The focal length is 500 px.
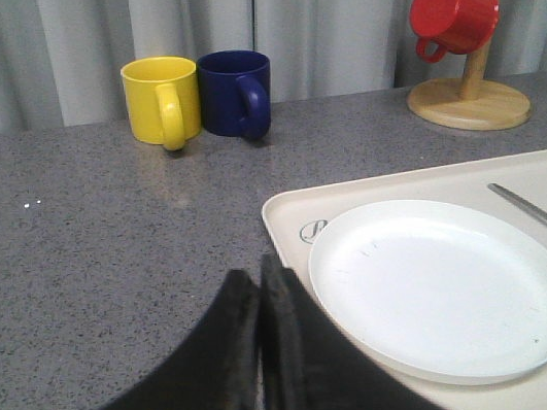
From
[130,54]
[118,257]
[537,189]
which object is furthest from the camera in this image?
[130,54]

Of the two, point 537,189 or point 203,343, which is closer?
point 203,343

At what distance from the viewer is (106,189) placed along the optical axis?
52.0 centimetres

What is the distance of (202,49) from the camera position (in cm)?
65.7

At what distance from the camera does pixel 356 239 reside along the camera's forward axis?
0.43 m

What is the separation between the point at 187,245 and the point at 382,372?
0.38m

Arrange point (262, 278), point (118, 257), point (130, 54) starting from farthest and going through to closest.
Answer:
point (130, 54), point (118, 257), point (262, 278)

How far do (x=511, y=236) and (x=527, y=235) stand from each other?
0.04 m

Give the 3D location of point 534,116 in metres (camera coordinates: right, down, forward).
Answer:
(0.323, -0.110, 0.639)

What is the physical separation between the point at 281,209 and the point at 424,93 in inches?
12.73

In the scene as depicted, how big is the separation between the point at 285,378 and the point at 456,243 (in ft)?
1.23

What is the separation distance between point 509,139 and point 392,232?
24.4 centimetres

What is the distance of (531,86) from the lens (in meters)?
0.72

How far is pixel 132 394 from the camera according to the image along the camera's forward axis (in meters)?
0.07

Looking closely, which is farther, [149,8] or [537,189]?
[149,8]

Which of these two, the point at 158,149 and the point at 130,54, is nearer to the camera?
the point at 158,149

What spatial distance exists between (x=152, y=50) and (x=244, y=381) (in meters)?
0.60

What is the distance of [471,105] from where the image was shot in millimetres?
645

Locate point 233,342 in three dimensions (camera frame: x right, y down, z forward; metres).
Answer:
(-0.007, 0.023, 0.085)

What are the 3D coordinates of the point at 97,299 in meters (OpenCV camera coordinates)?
(-0.135, 0.072, 0.388)

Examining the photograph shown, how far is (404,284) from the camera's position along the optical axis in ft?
1.28

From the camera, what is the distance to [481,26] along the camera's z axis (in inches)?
21.63

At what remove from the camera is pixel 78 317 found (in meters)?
0.37
